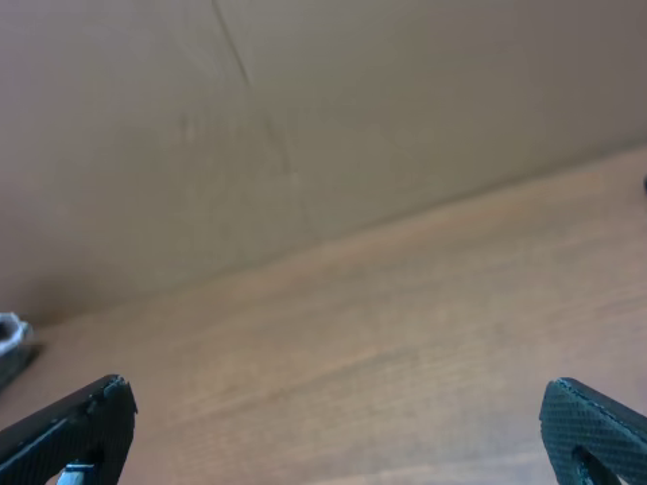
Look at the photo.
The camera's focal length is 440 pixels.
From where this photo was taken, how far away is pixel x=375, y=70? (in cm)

around 52.0 centimeters

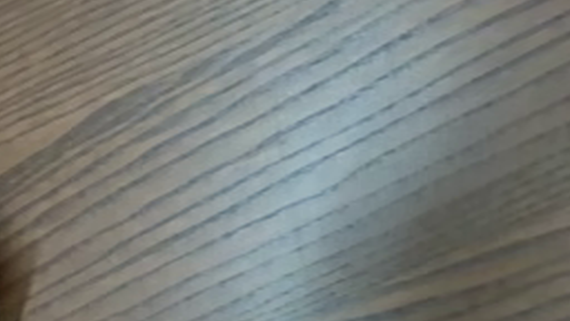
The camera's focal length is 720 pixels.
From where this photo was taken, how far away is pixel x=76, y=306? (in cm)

around 32.8 centimeters

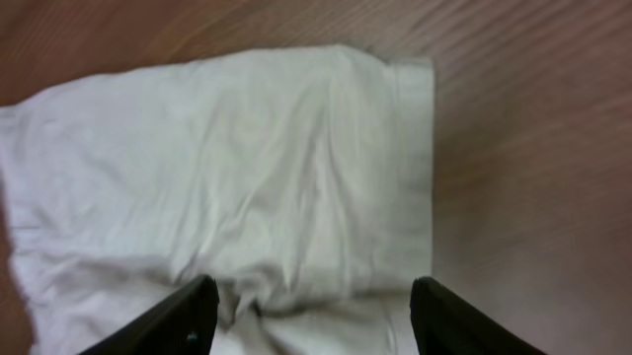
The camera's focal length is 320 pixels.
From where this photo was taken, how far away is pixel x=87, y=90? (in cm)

around 36.4 centimeters

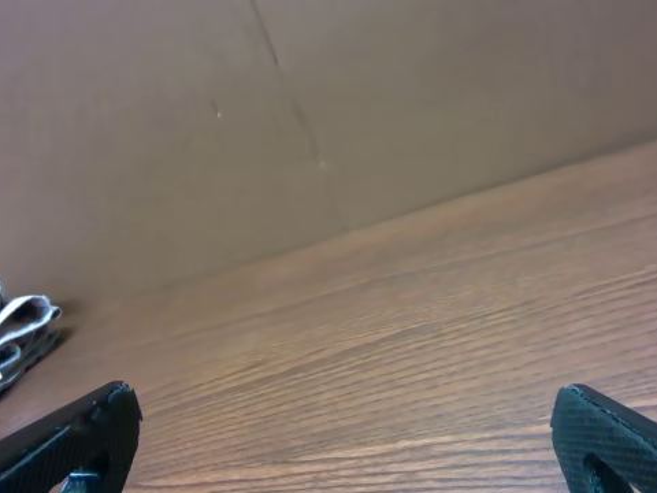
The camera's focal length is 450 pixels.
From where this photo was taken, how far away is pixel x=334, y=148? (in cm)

around 59.0 centimeters

